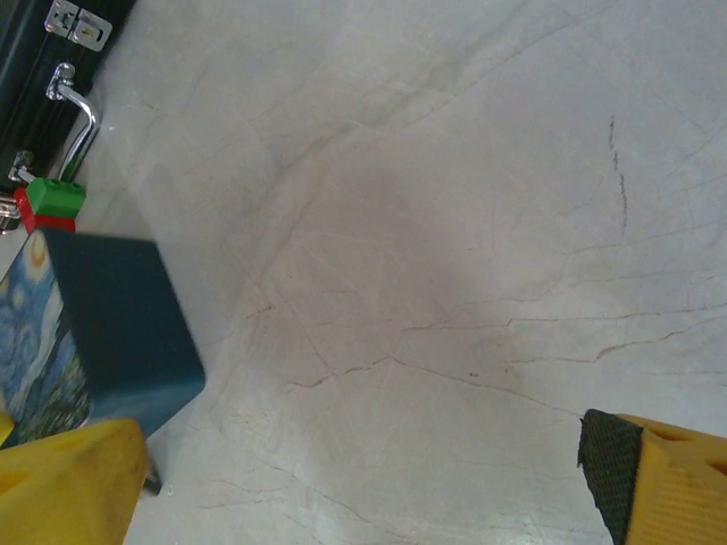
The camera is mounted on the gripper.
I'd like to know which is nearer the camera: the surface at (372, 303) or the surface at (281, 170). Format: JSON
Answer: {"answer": "surface at (372, 303)"}
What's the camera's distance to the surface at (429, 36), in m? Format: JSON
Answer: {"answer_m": 0.211}
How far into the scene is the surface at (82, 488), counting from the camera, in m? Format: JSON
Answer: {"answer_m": 0.074}
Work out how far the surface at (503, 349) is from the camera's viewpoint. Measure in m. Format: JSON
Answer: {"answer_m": 0.187}
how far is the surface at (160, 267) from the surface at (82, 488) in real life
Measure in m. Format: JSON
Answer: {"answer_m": 0.265}
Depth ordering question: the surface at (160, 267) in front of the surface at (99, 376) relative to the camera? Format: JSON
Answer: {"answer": false}
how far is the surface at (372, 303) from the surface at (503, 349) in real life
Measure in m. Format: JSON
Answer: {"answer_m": 0.067}
